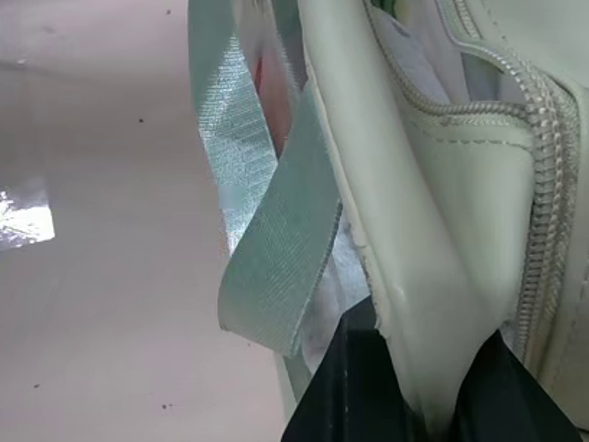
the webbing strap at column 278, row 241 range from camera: 4.5 inches.
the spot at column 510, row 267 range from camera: 2.8 inches.
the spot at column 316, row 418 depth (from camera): 2.4 inches.
